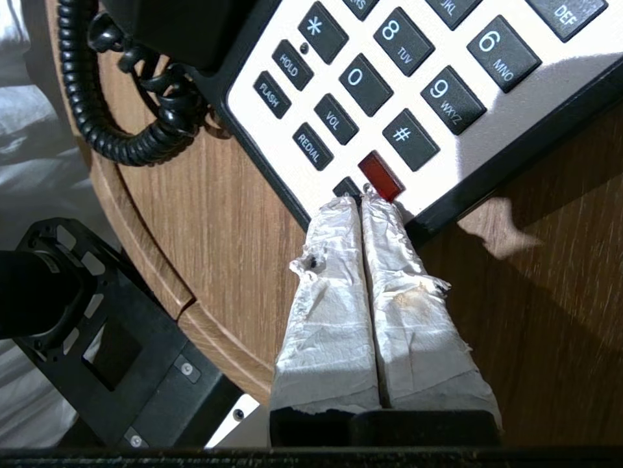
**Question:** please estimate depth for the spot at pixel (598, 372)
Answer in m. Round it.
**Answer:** 0.14

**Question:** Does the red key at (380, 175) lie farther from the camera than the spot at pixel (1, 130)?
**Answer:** No.

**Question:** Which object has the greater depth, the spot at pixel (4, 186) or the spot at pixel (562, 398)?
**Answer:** spot at pixel (4, 186)

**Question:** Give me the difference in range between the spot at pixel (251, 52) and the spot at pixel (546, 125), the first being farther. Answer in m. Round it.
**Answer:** 0.04

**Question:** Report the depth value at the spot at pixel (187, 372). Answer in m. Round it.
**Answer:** 0.41

